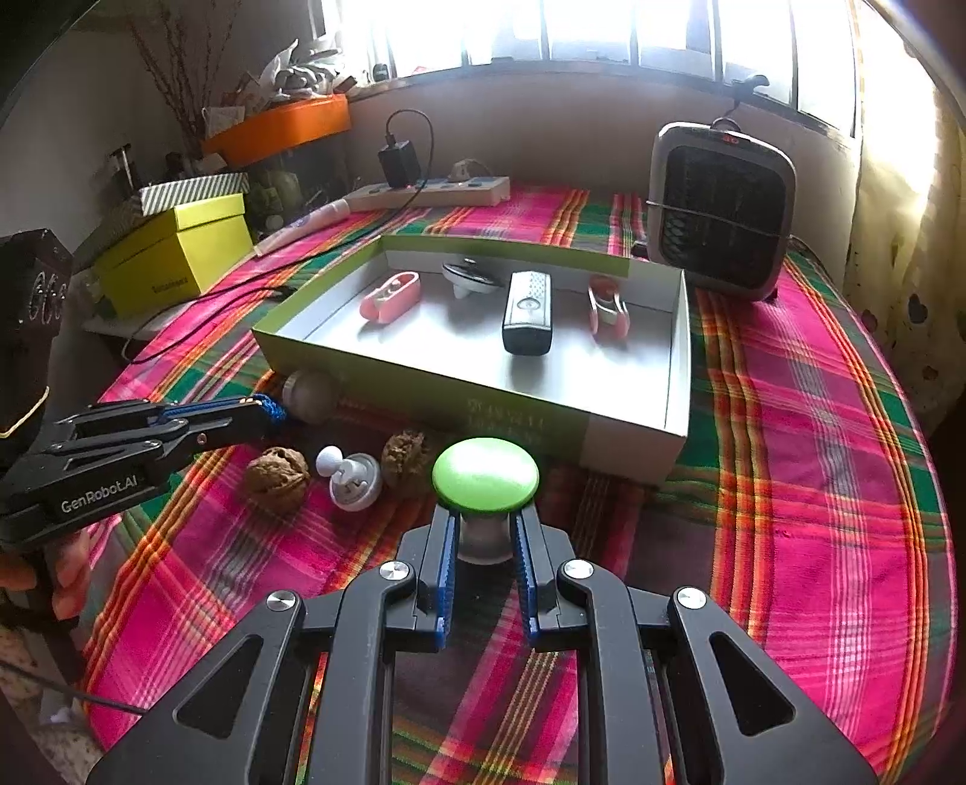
**Question:** If you slide a sheet of paper up over the printed photo from its bottom edge, which of the green-capped knob or the black remote gets hidden first?
**Answer:** The green-capped knob

**Question:** Would the black remote need a longer hook than the green-capped knob to pull it in to the camera?
**Answer:** Yes

**Question:** If the green-capped knob were moved to exactly where the black remote is, would it look smaller in the photo?
**Answer:** Yes

